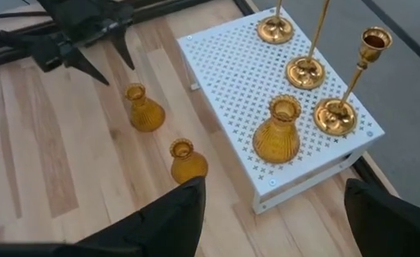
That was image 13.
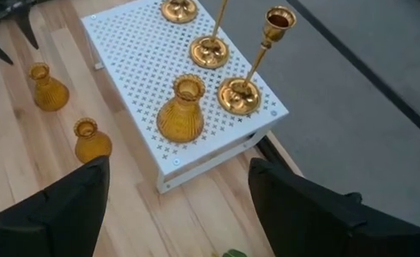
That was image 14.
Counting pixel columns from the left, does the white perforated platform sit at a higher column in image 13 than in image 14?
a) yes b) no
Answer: a
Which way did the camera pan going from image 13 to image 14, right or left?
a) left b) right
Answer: b
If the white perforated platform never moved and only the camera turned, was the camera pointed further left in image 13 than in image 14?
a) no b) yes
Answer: b
